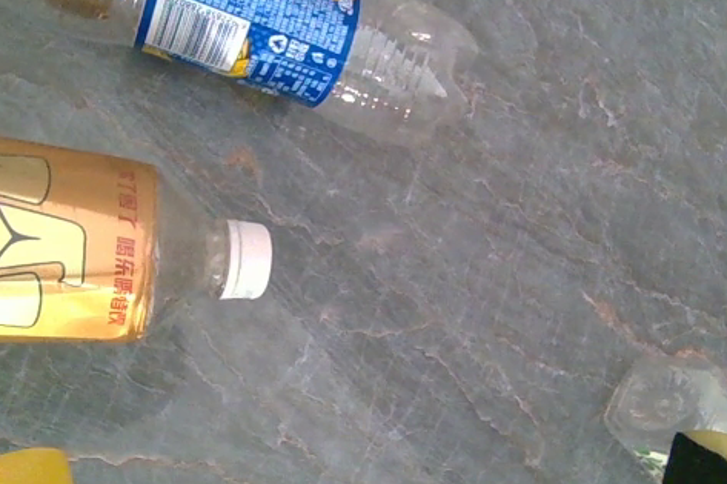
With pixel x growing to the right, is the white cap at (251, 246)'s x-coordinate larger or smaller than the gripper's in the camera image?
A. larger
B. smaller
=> B
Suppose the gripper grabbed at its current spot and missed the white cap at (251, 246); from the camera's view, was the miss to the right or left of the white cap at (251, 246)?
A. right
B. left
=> A
